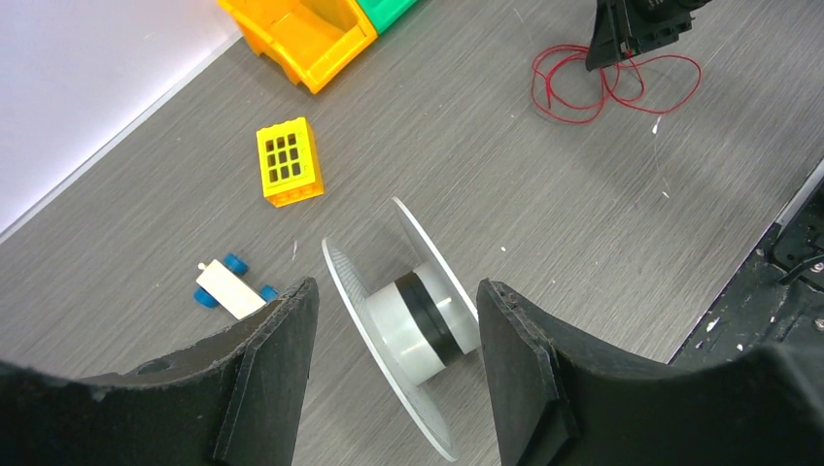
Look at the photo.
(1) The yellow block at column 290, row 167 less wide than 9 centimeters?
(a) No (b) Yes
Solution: (b)
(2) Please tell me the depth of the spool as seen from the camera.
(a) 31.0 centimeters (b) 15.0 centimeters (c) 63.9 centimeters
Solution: (a)
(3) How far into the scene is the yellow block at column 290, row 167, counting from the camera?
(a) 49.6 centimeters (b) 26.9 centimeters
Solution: (a)
